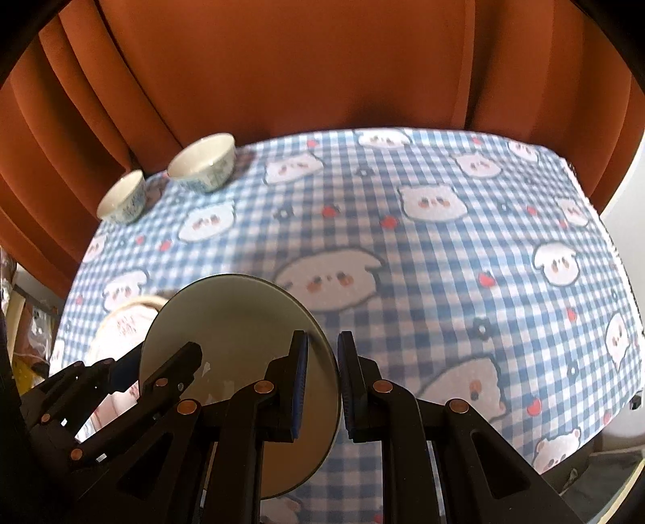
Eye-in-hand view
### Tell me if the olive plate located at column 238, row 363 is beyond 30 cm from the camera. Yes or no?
No.

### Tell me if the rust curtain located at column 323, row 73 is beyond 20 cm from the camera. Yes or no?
Yes.

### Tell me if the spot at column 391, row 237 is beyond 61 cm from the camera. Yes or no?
No.

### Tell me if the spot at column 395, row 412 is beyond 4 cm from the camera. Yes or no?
Yes.

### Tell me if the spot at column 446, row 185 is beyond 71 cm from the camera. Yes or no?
No.

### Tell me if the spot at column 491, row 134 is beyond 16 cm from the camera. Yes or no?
Yes.

